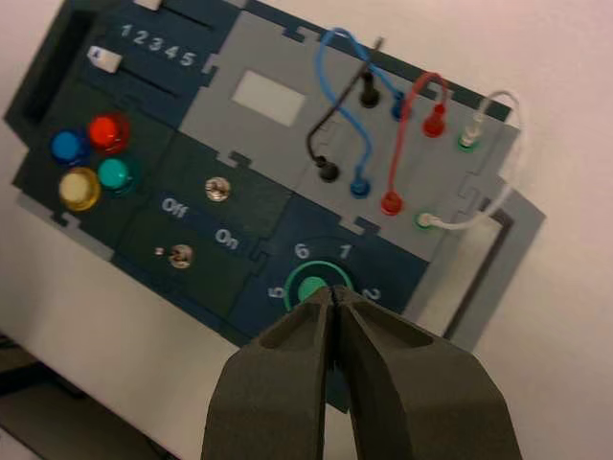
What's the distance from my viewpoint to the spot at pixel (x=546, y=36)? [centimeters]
32.8 centimeters.

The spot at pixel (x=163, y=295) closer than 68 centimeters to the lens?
Yes

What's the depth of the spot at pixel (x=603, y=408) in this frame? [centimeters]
It's roughly 29.9 centimeters from the lens.

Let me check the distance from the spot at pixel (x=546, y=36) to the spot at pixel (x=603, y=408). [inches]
Straight line: 11.6 inches.

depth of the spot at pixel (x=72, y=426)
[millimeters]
539 millimeters, roughly.

